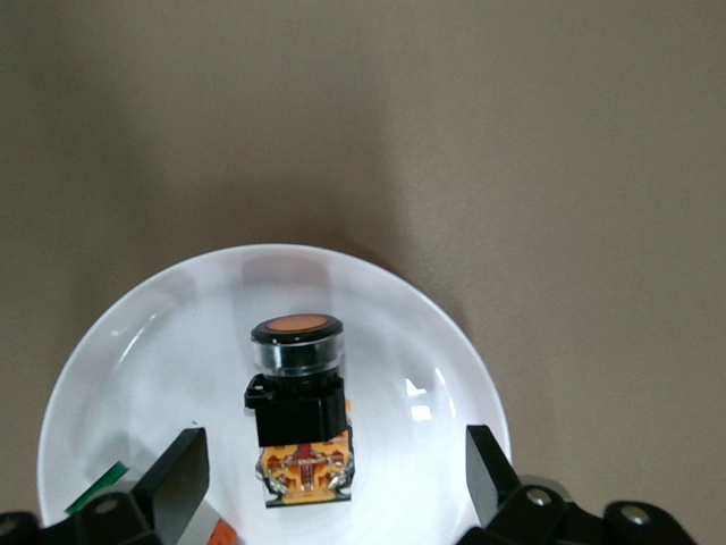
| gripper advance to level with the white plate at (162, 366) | 2.0 cm |
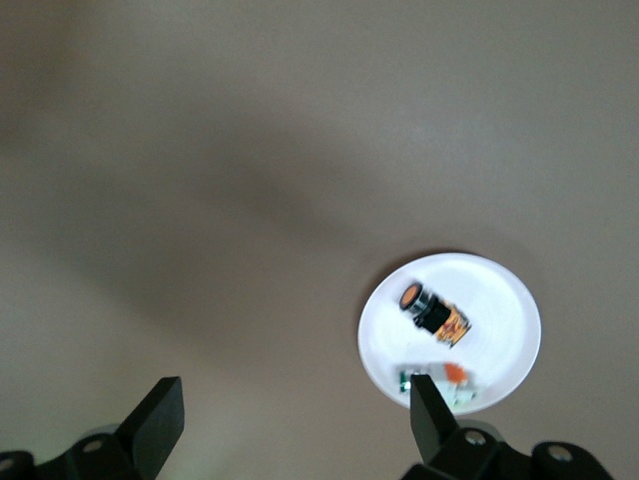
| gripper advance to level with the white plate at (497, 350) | 23.4 cm |
